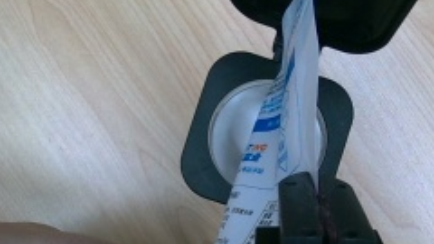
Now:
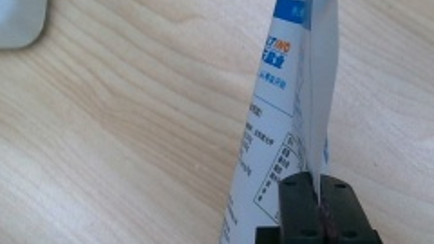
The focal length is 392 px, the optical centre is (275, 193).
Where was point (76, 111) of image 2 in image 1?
out of view
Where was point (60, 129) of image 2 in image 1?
out of view
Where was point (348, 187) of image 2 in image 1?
on the gripper
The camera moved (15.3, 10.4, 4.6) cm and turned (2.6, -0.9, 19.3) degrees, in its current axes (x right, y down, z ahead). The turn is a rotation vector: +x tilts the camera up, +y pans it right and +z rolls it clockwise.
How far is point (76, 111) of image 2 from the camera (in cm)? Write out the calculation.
Same point in image 1: out of view, so can't triangulate
Estimated depth ≈ 22.1 cm
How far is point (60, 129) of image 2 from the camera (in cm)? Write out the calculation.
Same point in image 1: out of view, so can't triangulate
Estimated depth ≈ 22.0 cm
